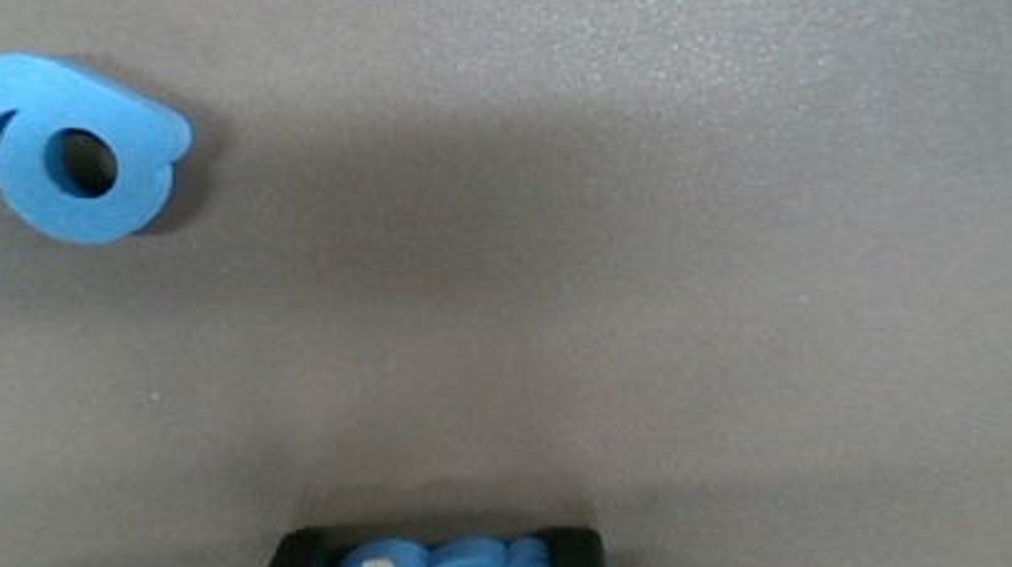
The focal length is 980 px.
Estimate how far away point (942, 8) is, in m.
0.144
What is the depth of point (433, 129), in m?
0.146
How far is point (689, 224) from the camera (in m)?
0.148
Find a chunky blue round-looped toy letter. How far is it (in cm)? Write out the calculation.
Position in the image: (8, 116)
Edges: (23, 220), (93, 73)
Apparent size = sqrt((93 - 23)^2 + (220 - 73)^2) = 163 px
Real size ≈ 2.4 cm
Depth = focal length * real size / apparent size = 980 * 2.4 / 163 = 14.4 cm
